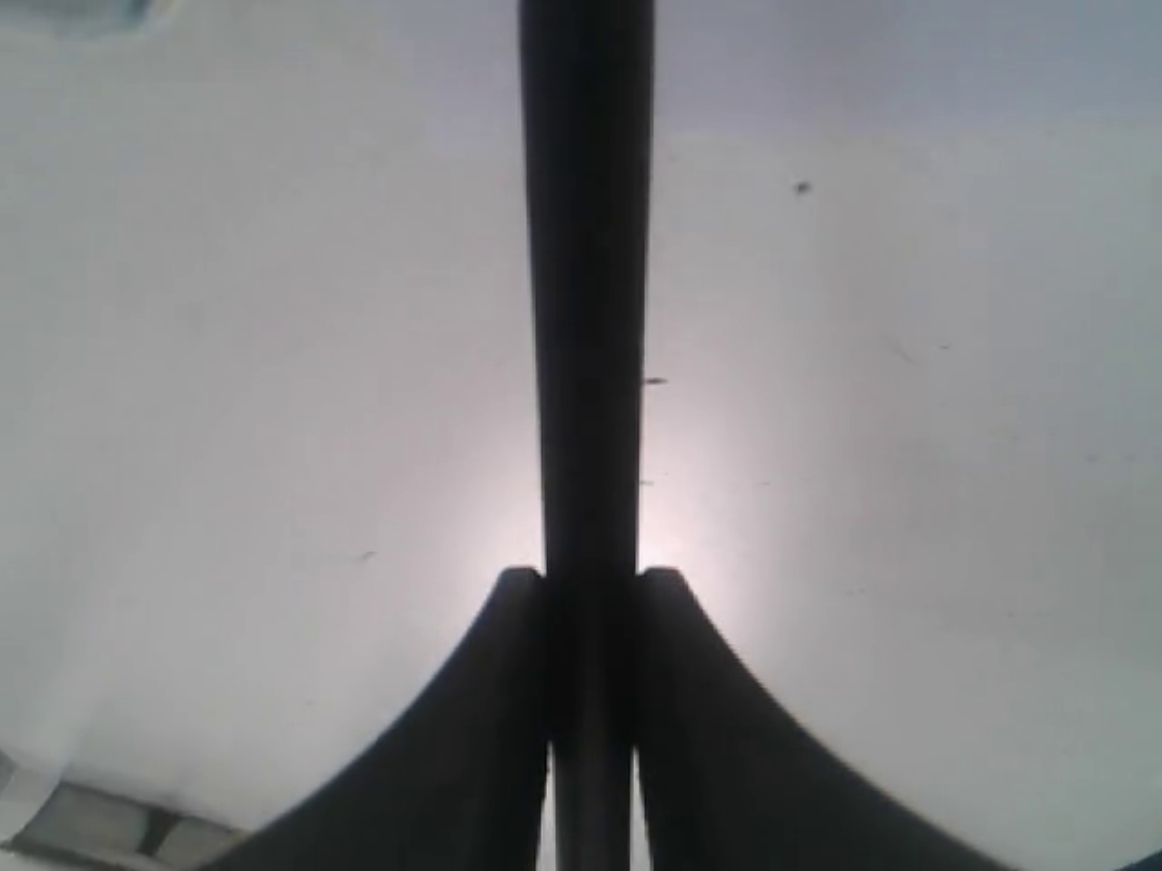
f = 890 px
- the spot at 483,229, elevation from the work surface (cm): 0.0
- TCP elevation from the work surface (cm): 7.5
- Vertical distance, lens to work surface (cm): 12.5
